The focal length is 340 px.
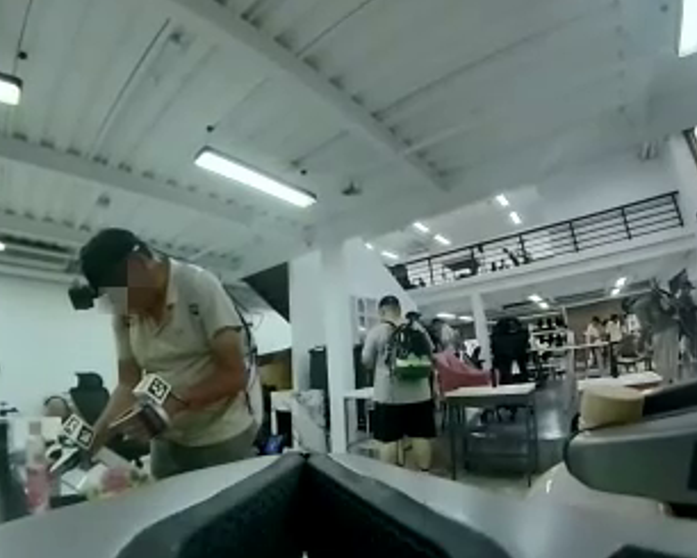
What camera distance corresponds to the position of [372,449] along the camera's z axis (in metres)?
3.324

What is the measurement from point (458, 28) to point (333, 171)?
1.717 metres

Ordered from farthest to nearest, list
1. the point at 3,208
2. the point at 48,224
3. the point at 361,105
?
1. the point at 48,224
2. the point at 3,208
3. the point at 361,105

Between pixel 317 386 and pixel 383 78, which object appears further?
pixel 317 386

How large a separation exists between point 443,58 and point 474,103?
0.568 m

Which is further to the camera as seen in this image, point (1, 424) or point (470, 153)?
point (470, 153)

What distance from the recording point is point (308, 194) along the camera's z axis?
295.8 centimetres

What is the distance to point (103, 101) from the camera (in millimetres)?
1848

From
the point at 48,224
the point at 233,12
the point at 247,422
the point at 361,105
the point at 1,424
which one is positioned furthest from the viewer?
the point at 48,224

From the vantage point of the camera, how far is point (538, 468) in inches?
101.53

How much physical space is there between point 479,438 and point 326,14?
3.429 meters

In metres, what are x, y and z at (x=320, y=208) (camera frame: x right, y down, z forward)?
(-0.322, -0.826, 3.956)

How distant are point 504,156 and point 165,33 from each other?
9.879ft

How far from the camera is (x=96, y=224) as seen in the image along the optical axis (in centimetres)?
357.2

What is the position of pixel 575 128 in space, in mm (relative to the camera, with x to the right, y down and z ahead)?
(2061, -1339, 2749)

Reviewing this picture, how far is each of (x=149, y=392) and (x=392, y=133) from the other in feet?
8.492

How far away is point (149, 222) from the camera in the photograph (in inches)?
147.45

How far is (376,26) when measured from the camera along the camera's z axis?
172.1 cm

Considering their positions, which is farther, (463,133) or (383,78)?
(463,133)

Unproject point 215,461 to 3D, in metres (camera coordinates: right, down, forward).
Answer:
(-0.457, 0.649, 1.067)

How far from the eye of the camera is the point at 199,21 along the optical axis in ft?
4.357

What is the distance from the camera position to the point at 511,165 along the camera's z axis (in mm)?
3337

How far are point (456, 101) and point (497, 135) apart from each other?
0.673 meters
